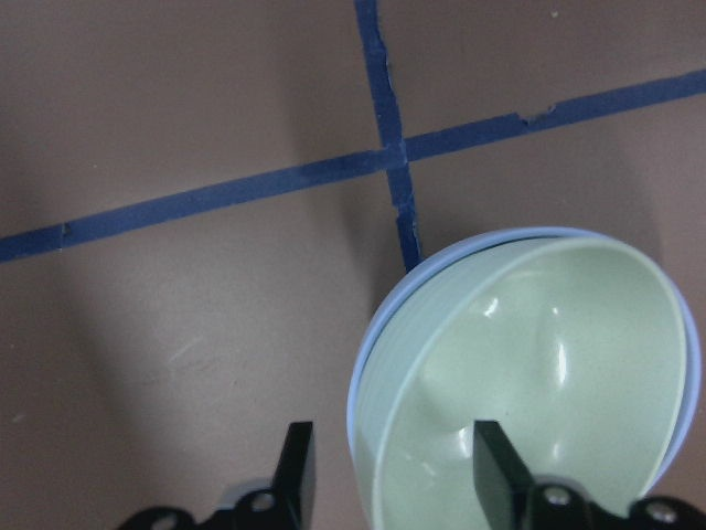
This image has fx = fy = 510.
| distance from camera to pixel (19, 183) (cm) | 20.0 |
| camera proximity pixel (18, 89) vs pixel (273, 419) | pixel (18, 89) |
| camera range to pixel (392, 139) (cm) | 21.1 |
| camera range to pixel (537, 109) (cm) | 21.4 |
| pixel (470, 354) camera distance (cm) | 21.8 |
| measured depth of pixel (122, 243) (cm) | 21.0 |
